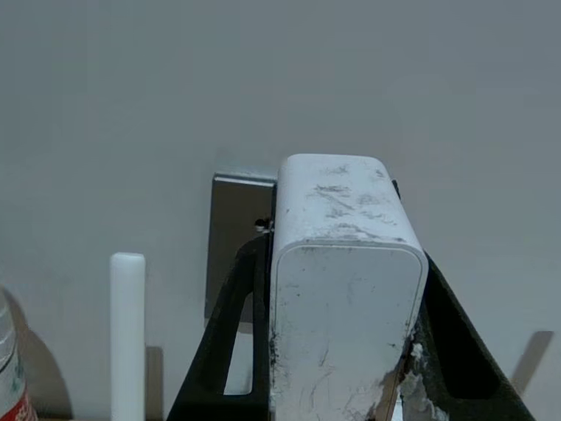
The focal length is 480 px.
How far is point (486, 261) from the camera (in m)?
0.279
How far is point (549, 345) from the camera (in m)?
0.309
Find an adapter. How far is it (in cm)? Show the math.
Position in the image: (343, 317)
Edges: (269, 313), (417, 319)
Size in the image = √((417 - 269)² + (319 - 313)²) = 148 px
Physical size ≈ 2.9 cm
Depth = focal length · physical size / size in the image = 480 · 2.9 / 148 = 9.4 cm
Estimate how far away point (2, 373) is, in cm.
20.9
